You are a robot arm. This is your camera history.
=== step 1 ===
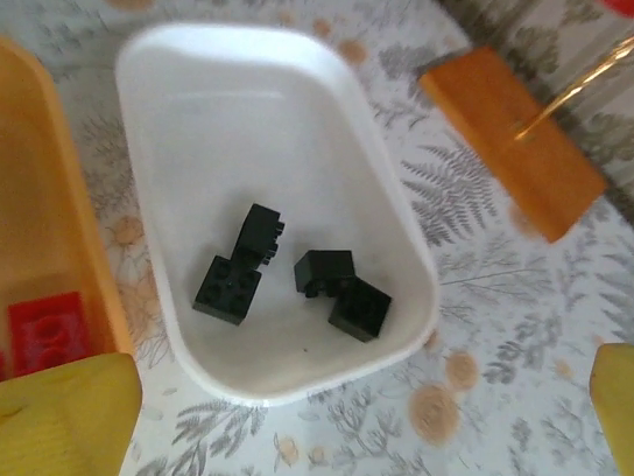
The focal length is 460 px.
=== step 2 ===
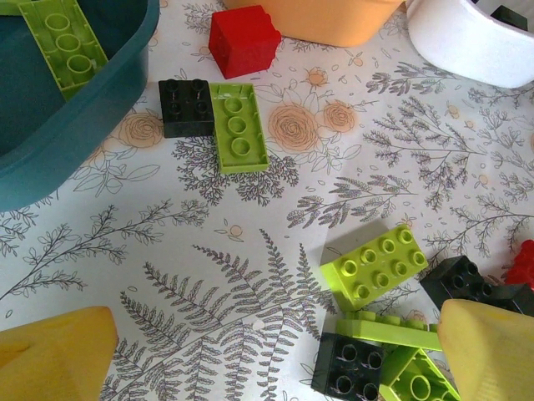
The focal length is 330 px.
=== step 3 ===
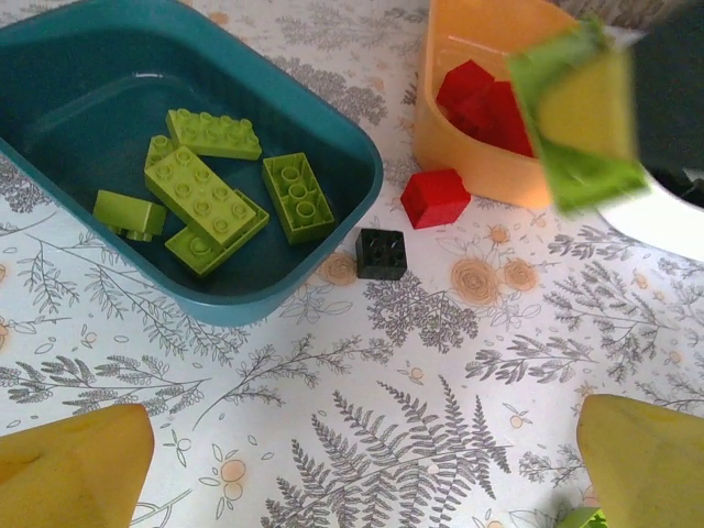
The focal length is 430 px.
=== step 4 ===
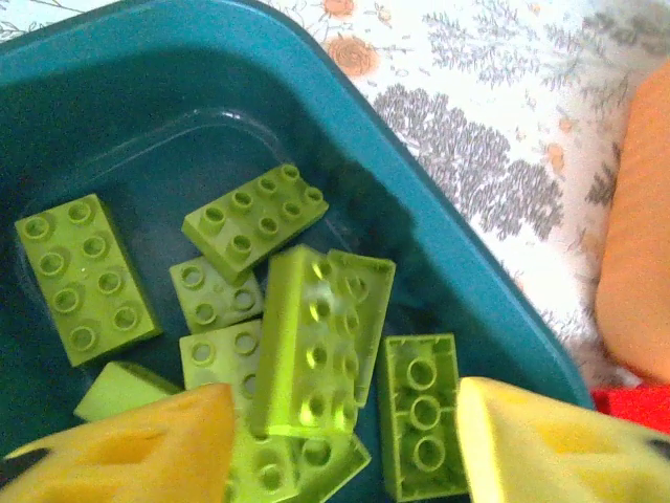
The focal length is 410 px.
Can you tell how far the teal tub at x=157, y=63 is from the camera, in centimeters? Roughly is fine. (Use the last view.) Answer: about 17 centimeters
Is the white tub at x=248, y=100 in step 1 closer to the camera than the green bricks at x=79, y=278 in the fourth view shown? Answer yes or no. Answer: no
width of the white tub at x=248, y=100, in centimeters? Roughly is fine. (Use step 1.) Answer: about 16 centimeters
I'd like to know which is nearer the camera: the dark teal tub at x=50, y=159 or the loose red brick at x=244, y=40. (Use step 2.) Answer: the dark teal tub
